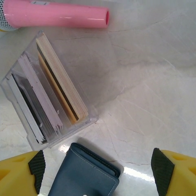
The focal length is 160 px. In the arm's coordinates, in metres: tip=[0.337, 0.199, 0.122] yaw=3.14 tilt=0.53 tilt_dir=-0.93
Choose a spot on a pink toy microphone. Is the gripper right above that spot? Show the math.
Pink toy microphone: at (48, 14)
Going straight down, the gripper lands at: (128, 123)
Gap right in the image ≈ -0.088 m
Gap up in the image ≈ 0.135 m
Image right, in the arm's axes = (cos(yaw), sin(yaw)) = (cos(3.14), sin(3.14)) = (-1.000, 0.002)
Image up, in the arm's axes = (-sin(yaw), cos(yaw)) = (-0.002, -1.000)
Move = gap right · image right + gap up · image up = -0.088 · (-1.000, 0.002) + 0.135 · (-0.002, -1.000) = (0.088, -0.135) m
Goal = tip + move = (0.337, 0.199) + (0.088, -0.135) = (0.425, 0.064) m
Distance to move = √(0.088² + (-0.135)²) = 0.161 m
Lined up (within 0.02 m)? 0.161 ≥ 0.02, so no
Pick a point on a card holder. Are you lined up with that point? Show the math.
Card holder: at (85, 173)
Going straight down, the gripper lands at: (128, 123)
Gap right in the image ≈ -0.053 m
Gap up in the image ≈ -0.065 m
Image right, in the arm's axes = (cos(yaw), sin(yaw)) = (cos(3.14), sin(3.14)) = (-1.000, 0.002)
Image up, in the arm's axes = (-sin(yaw), cos(yaw)) = (-0.002, -1.000)
Move = gap right · image right + gap up · image up = -0.053 · (-1.000, 0.002) + (-0.065) · (-0.002, -1.000) = (0.053, 0.065) m
Goal = tip + move = (0.337, 0.199) + (0.053, 0.065) = (0.390, 0.264) m
Distance to move = √(0.053² + 0.065²) = 0.084 m
Lined up (within 0.02 m)? 0.084 ≥ 0.02, so no
